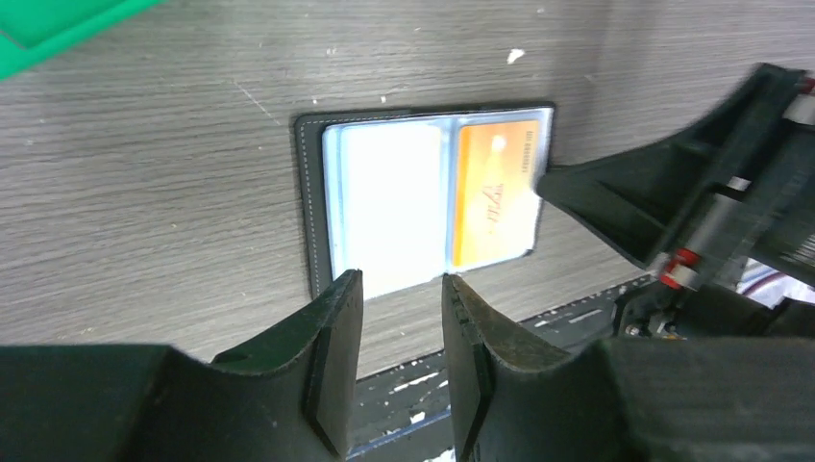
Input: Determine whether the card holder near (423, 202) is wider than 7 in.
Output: no
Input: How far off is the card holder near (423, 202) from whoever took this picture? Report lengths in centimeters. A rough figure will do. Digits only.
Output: 23
